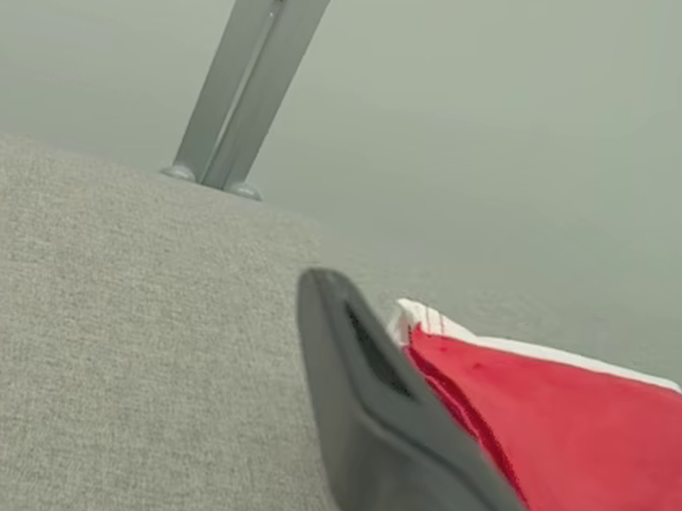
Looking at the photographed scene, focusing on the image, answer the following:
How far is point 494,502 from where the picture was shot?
78mm

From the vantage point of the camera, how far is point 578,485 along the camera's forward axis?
26.3cm

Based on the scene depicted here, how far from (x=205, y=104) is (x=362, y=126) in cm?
15.1

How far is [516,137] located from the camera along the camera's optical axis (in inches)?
32.98

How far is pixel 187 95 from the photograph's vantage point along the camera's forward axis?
28.57 inches

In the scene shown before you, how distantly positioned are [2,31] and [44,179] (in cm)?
34.4

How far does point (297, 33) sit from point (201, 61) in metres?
0.088

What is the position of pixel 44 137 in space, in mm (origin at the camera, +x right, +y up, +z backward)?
(-272, 113, -708)

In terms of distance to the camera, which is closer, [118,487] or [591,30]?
[118,487]

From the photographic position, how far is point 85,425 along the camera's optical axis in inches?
9.79

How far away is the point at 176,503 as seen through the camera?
0.796 ft

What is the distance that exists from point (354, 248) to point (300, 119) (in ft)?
1.078

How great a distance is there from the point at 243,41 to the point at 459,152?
246 mm

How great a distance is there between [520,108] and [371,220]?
0.560 ft

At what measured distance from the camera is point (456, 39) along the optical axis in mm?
765

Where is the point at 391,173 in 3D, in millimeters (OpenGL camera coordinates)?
(46, 82, -827)

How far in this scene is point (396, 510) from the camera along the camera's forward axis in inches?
3.20

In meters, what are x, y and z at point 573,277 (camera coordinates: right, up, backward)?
(0.240, -0.023, -0.954)

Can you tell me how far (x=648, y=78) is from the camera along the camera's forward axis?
837mm
